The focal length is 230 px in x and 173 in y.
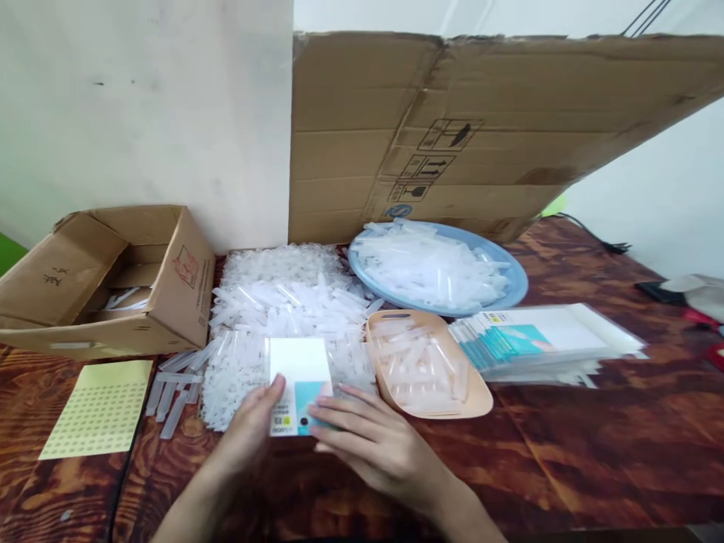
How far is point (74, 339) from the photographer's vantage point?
18.5 cm

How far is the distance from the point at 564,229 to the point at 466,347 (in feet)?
2.513

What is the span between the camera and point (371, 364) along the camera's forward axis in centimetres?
42.9

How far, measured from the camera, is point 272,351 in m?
0.321

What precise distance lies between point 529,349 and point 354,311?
0.253 metres

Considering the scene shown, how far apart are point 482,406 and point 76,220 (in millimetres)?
779

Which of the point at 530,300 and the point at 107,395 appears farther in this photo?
the point at 530,300

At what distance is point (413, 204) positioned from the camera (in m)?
0.629

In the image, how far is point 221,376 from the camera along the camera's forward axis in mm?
347

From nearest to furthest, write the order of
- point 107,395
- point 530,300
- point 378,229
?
1. point 107,395
2. point 378,229
3. point 530,300

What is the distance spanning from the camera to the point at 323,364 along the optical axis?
328mm

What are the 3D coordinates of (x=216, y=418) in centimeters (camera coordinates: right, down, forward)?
(-20.9, 29.2, 30.2)

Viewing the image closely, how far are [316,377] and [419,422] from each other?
0.730 feet

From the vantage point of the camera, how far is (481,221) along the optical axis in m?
0.727

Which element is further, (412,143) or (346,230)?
(346,230)

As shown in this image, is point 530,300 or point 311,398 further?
point 530,300

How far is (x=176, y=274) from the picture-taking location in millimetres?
289

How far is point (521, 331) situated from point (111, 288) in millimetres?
790

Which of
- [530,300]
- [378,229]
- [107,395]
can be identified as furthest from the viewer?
[530,300]

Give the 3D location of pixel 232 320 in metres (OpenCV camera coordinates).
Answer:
(-0.253, 0.132, 0.419)

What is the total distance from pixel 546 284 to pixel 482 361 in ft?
1.443

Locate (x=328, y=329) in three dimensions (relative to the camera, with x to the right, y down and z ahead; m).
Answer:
(-0.061, 0.140, 0.433)

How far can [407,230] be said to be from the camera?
615 millimetres
